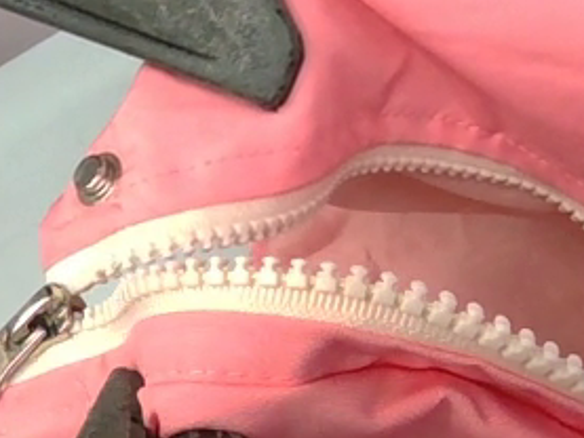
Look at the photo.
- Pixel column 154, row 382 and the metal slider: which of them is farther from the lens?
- The metal slider
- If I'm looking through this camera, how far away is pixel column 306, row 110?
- 16.1 cm
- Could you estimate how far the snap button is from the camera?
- 15.9 cm
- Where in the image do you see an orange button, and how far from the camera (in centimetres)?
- I can't see the orange button here.
